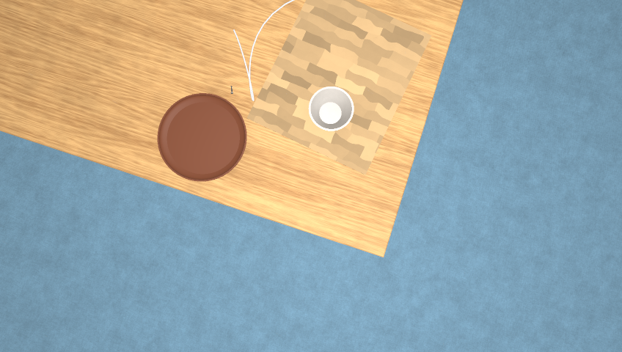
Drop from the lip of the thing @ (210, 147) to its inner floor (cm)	1.1 centimeters
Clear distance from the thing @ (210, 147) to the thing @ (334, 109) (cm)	14.3 centimeters
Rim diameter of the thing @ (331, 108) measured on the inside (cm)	8.7 centimeters
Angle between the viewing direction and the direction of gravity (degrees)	5 deg
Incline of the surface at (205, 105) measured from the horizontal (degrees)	1 deg
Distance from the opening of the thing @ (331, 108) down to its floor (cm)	4.1 centimeters
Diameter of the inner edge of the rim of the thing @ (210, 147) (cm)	18.7 centimeters
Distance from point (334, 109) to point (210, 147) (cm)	28.3 centimeters
